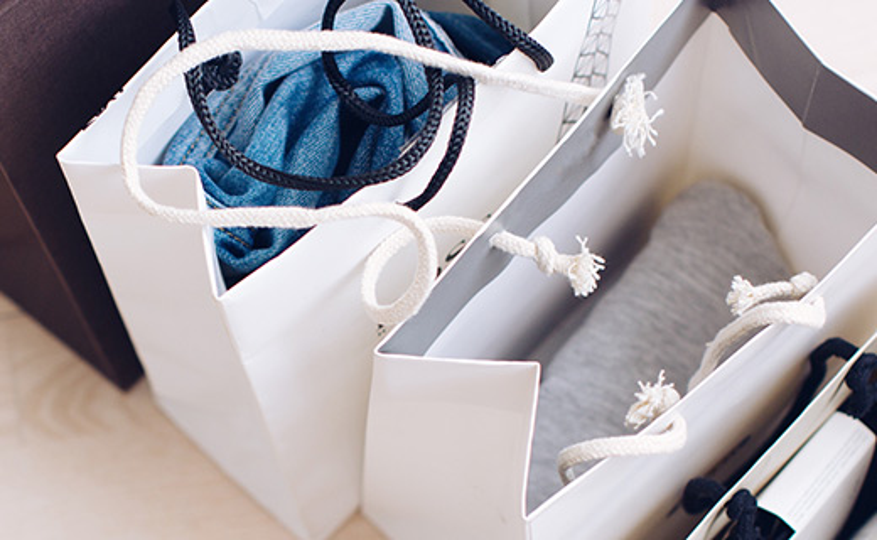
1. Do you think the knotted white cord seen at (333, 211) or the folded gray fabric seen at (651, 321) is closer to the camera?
the knotted white cord
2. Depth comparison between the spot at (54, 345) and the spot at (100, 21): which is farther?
the spot at (54, 345)
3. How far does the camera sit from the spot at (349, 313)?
66.9 cm
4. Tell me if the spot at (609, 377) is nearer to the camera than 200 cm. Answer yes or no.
yes
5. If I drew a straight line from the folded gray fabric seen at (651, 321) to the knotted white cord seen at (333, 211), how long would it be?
21.9 cm
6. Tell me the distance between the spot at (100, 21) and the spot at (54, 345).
23.0 cm
